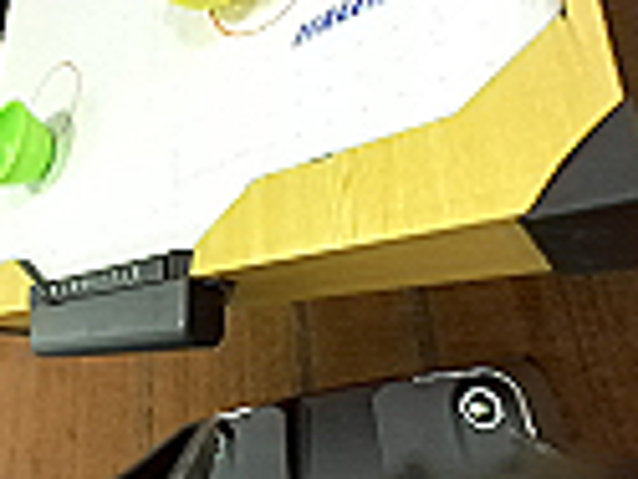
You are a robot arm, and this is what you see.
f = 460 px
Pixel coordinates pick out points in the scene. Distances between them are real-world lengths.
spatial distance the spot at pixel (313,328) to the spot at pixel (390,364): 22.6 cm
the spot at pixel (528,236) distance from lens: 23.8 cm
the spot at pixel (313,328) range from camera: 118.4 cm
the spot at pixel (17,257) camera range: 53.3 cm
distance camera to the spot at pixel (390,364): 104.9 cm
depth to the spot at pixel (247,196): 31.9 cm
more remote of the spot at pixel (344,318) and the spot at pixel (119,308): The spot at pixel (344,318)
